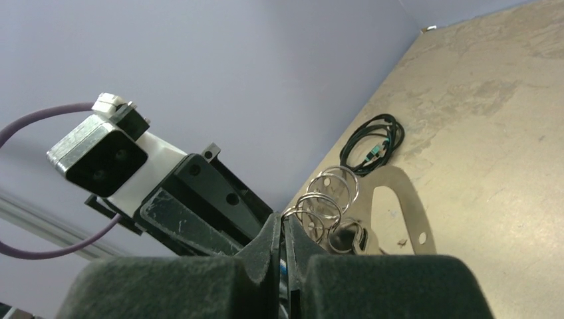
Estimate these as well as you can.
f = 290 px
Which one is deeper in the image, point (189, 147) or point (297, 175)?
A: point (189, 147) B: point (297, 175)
B
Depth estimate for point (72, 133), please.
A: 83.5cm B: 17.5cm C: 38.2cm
B
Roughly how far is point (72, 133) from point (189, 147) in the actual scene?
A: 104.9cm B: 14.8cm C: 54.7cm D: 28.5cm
C
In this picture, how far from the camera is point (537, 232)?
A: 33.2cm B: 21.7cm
A
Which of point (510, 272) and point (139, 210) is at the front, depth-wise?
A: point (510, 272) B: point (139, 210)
B
